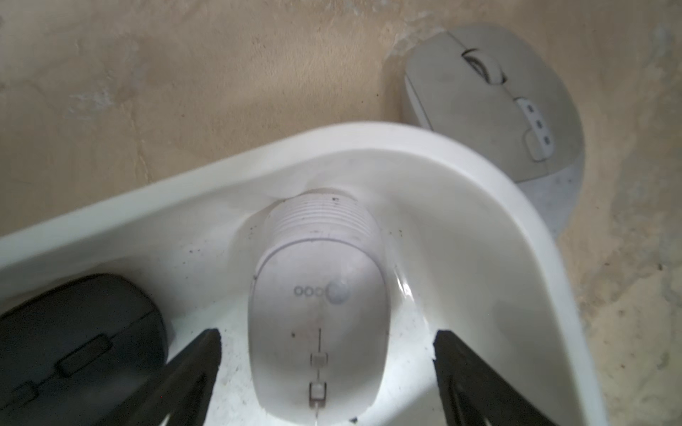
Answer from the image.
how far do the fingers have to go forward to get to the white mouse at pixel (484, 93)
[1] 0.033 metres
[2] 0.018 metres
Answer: 1
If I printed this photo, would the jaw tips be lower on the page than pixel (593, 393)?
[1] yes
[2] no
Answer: 2
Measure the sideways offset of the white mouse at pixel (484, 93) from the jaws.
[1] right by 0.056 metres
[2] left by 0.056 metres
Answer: 1
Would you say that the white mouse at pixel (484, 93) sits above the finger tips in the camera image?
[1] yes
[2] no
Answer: 1
